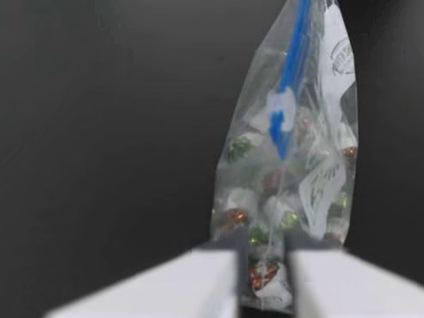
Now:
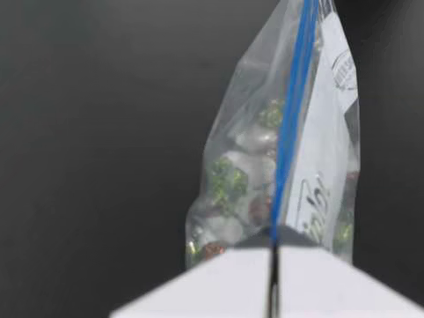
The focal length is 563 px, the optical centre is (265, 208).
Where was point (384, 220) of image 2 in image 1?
[381, 197]
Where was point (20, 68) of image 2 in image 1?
[52, 63]
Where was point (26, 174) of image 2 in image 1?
[61, 157]
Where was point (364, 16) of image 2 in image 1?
[365, 14]
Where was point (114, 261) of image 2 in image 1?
[141, 231]
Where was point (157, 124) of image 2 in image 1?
[177, 113]
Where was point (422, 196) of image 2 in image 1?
[416, 176]
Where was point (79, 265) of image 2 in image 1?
[110, 235]
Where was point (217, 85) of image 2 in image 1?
[230, 78]
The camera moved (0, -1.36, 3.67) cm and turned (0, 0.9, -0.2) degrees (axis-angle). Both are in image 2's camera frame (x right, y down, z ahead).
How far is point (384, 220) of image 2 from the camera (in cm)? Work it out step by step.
Same point in image 1: (381, 197)
Lens distortion: small
Without the rotation = (381, 197) rotated by (0, -0.9, 0.2) degrees = (372, 197)
Shift in y = 197 - 220 = -23 px
Pixels from centre = 197 - 208 = -11 px
Depth = (focal length * move down - pixels from centre * move ahead) / shift = (563 * (-1.36) - (-11) * 3.67) / (-23) = (-765.68 - (-40.37)) / (-23) = -725.31 / (-23) = 31.5 cm
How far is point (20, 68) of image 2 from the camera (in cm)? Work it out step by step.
Same point in image 1: (52, 63)
Lens distortion: small
Without the rotation = (52, 63) rotated by (0, -0.9, 0.2) degrees = (42, 61)
Shift in x = 42 - 20 = 22 px
Pixels from centre = 42 - 265 = -223 px
Depth = (focal length * move right - pixels from centre * move ahead) / shift = (563 * 0 - (-223) * 3.67) / 22 = (0 - (-818.41)) / 22 = 818.41 / 22 = 37.2 cm
